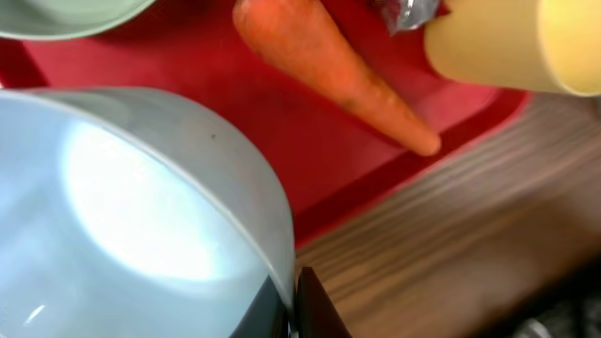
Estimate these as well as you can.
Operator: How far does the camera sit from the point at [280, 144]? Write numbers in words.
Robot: twenty centimetres
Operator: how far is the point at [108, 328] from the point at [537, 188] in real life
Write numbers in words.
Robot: thirty-one centimetres
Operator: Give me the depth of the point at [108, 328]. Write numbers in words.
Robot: thirteen centimetres
